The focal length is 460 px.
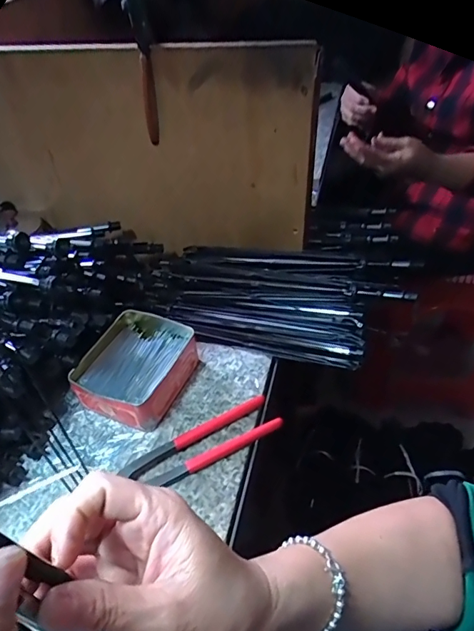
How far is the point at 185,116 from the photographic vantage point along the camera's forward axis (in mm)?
583

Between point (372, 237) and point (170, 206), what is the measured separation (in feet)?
0.968

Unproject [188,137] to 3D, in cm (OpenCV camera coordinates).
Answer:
(-6.2, -22.7, 60.1)

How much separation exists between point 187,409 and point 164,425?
3.1cm

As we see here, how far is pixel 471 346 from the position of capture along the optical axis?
1485 mm

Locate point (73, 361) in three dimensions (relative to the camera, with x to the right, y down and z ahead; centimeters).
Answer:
(-17.1, 4.8, 47.0)

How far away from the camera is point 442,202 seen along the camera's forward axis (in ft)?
2.978

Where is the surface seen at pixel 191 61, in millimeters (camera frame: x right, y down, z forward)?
(-51, -280, 525)

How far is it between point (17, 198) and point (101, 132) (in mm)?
199

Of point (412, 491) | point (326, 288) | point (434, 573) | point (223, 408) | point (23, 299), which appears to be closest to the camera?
point (434, 573)

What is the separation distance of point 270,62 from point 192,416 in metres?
0.373

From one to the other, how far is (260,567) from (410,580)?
0.326 feet

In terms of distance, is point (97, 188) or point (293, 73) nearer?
point (293, 73)

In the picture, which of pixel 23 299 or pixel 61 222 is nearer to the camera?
pixel 23 299

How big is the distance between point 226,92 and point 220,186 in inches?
4.91

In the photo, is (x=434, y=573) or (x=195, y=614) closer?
(x=195, y=614)

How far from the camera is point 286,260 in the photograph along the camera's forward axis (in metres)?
0.621

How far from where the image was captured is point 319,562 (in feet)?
0.839

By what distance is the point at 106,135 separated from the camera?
619mm

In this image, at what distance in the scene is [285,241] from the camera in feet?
2.162

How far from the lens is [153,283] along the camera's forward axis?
68.9 cm

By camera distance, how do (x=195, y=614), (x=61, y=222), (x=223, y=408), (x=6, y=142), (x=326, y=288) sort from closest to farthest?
(x=195, y=614), (x=223, y=408), (x=326, y=288), (x=6, y=142), (x=61, y=222)

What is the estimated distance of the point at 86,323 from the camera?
0.473 meters
